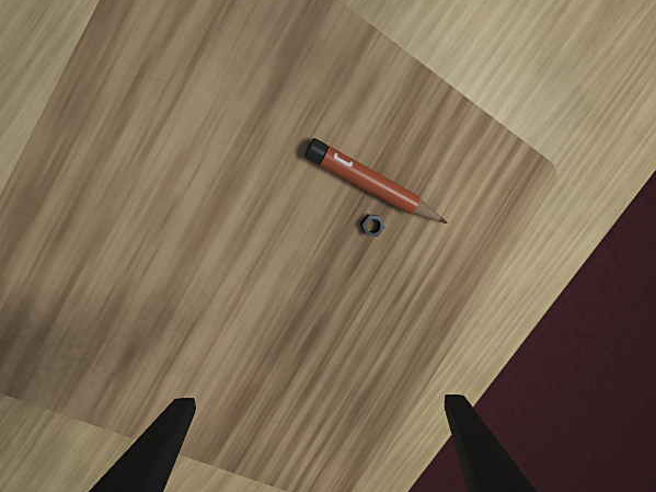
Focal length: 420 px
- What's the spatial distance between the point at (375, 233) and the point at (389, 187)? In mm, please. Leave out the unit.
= 30
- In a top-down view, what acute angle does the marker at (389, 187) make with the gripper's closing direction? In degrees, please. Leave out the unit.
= 28
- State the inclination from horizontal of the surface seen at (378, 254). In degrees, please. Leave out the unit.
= 0
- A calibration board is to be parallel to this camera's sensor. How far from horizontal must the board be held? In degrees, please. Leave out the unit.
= 15
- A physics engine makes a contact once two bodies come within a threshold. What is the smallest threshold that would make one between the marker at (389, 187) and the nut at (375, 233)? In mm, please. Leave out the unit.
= 10
